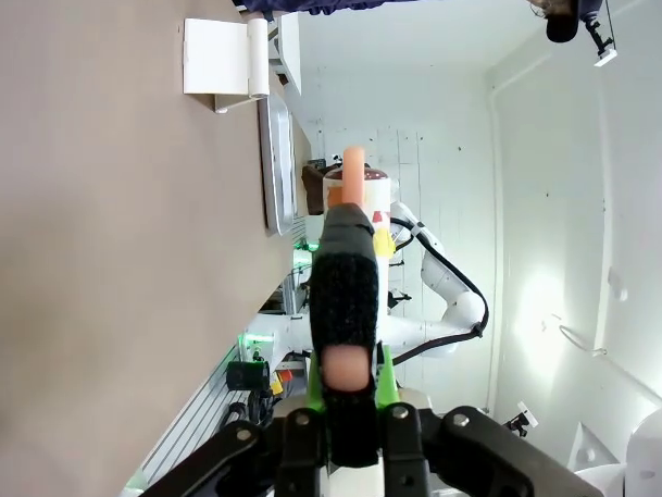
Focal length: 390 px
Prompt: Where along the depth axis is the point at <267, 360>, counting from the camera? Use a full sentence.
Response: Seen from the camera, the point at <267, 360> lies at a depth of 1.10 metres.

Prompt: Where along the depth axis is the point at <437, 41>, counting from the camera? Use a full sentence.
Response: The distance from the camera to the point at <437, 41> is 2.99 metres.

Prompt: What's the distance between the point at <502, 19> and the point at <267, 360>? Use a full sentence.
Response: The Euclidean distance from the point at <502, 19> to the point at <267, 360> measures 2.91 metres.

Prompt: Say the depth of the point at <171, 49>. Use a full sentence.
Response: Relative to the camera, the point at <171, 49> sits at a depth of 0.38 metres.

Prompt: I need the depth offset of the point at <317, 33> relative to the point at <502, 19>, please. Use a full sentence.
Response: From the viewpoint, the point at <317, 33> is farther than the point at <502, 19> by approximately 0.50 metres.

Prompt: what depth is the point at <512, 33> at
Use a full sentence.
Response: The distance from the camera to the point at <512, 33> is 2.64 metres.

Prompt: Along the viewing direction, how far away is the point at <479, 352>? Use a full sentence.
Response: The point at <479, 352> lies at roughly 3.86 metres from the camera.

